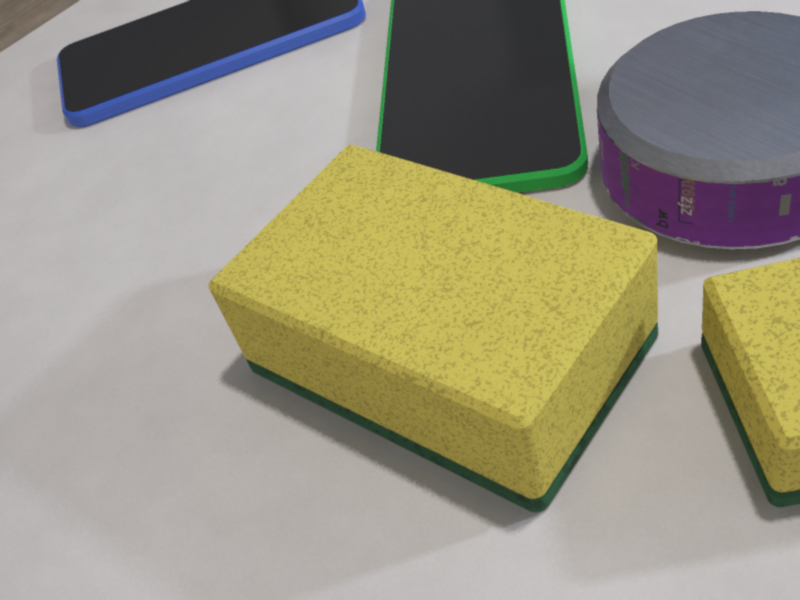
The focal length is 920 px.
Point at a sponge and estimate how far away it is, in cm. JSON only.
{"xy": [447, 316], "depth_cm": 23.4}
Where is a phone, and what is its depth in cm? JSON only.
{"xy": [188, 50], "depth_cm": 42.3}
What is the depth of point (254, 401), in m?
0.28
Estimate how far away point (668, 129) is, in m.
0.27
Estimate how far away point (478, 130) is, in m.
0.34
